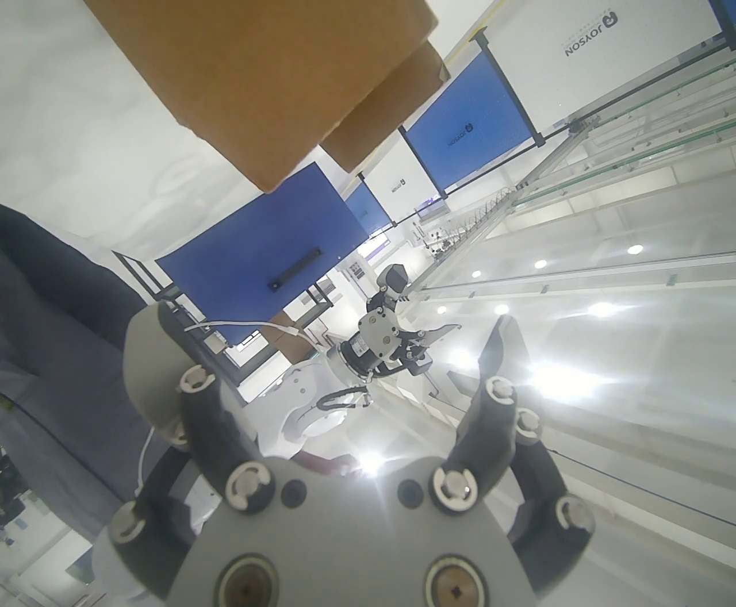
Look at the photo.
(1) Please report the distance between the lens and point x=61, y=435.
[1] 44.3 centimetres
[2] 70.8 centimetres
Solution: [1] 44.3 centimetres
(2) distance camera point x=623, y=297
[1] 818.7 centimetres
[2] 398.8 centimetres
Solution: [2] 398.8 centimetres
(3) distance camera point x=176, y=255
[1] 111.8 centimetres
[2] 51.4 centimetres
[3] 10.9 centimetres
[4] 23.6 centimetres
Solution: [2] 51.4 centimetres
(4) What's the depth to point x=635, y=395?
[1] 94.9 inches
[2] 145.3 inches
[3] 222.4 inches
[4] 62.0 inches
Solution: [2] 145.3 inches
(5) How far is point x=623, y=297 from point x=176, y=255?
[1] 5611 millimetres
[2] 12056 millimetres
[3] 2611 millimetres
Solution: [1] 5611 millimetres
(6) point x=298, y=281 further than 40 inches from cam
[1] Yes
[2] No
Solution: [2] No
